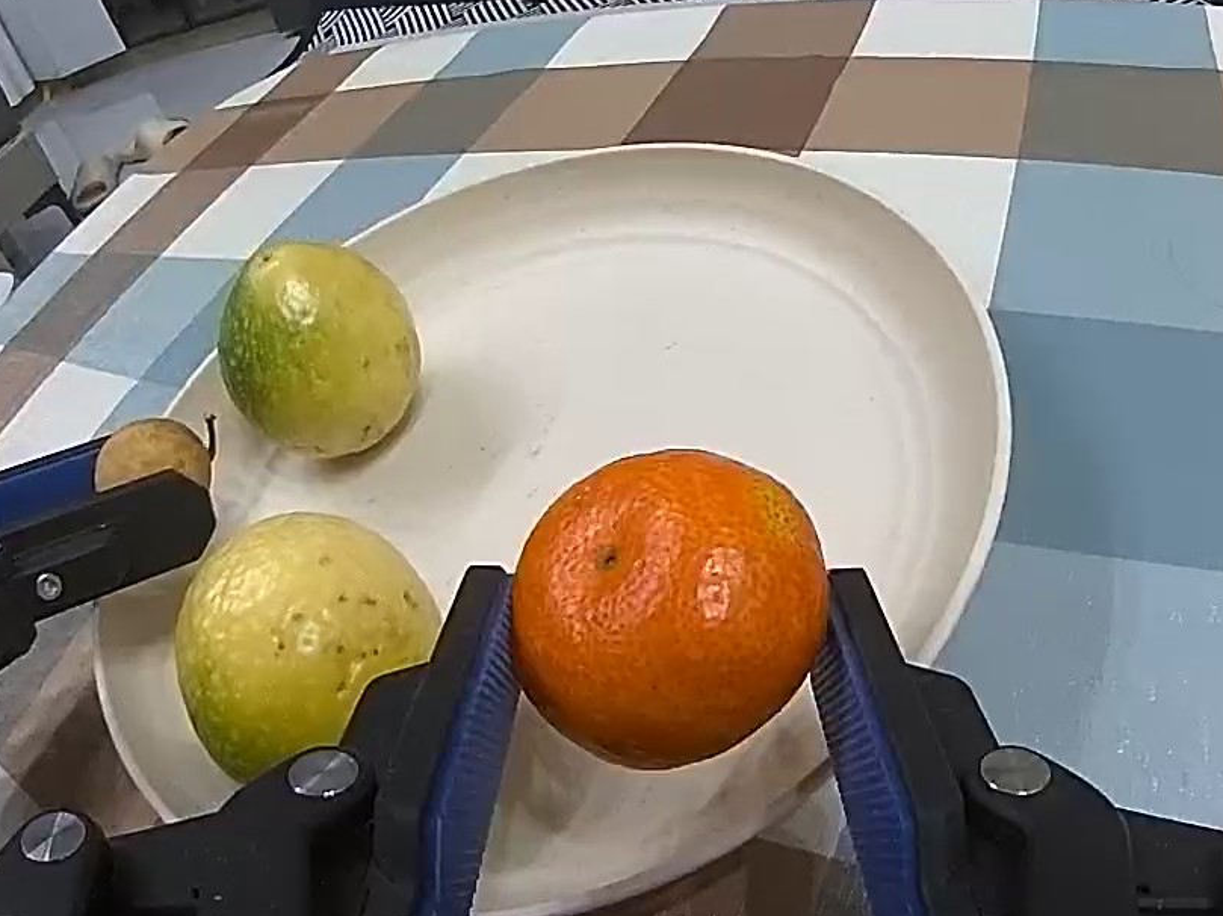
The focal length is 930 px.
With the gripper opened to 94 millimeters, will the orange tangerine fit between the fingers?
yes
hey which is further back, the orange tangerine or the small brown fruit at pixel x=150, y=454
small brown fruit
From this vantage point, how far off is the green round fruit at pixel x=318, y=346? Measure in millimetres. No need to be exact. Number only.
193
The yellow-green fruit at pixel x=298, y=638 or the cream plate: which one is farther away from the camera?
cream plate
